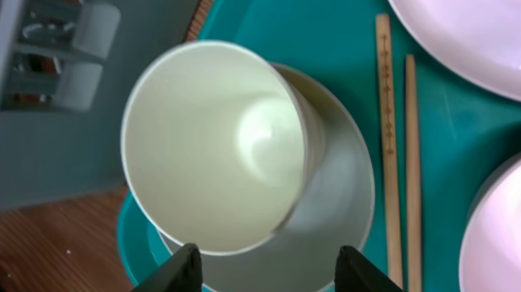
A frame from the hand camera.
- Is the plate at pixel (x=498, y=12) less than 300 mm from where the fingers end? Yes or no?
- Yes.
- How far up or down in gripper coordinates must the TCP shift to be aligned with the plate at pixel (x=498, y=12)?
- Up: 61 mm.
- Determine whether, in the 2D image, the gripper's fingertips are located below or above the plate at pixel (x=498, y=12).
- Below.
